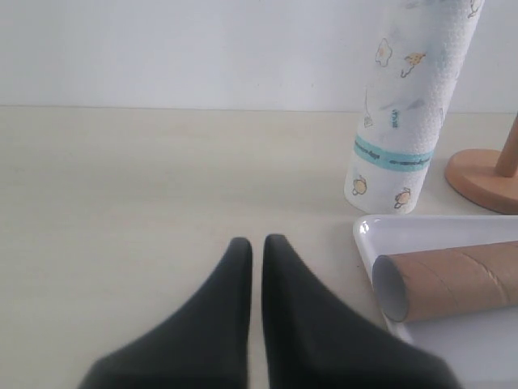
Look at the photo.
[request] Still short of the paper towel roll after the jaws advance 190 millimetres straight ahead?
[reply] yes
[request] Relative to where the hand is now, is the paper towel roll left or right?
[reply] right
